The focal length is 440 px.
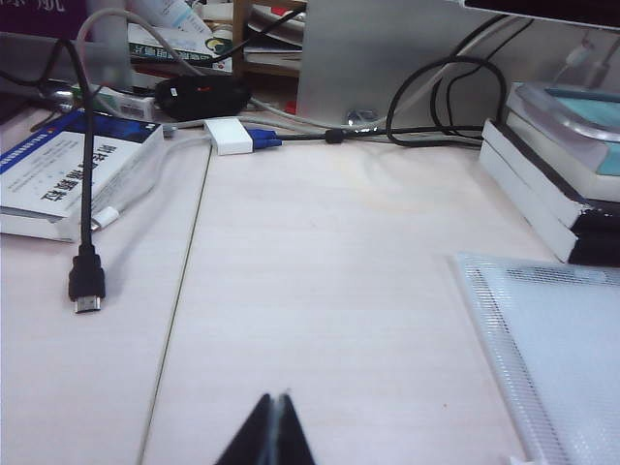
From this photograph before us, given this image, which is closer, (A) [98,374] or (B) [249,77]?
(A) [98,374]

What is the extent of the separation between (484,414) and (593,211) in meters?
0.223

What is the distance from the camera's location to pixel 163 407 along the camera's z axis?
0.227 meters

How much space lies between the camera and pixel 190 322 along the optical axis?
275 millimetres

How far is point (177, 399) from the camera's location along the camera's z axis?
0.232 metres

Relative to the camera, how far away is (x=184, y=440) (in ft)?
0.704

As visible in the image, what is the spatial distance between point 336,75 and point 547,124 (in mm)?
242

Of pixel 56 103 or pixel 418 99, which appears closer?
pixel 56 103

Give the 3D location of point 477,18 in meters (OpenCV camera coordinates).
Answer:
(0.180, -0.244, 0.502)

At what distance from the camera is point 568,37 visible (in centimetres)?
49.4

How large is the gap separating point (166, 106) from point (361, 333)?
35.2cm

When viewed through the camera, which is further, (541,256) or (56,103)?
(56,103)

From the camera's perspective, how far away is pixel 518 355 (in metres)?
0.290

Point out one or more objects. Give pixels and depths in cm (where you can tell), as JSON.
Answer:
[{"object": "white-blue box", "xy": [58, 184], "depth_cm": 33.6}, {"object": "black cable plug", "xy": [85, 286]}, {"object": "file bag", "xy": [562, 358], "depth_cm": 29.2}]

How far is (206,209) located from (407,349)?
0.670ft

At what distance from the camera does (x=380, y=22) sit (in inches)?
19.84

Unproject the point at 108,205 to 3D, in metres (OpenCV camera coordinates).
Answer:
(-0.168, -0.022, 0.353)

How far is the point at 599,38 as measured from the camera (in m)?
0.491
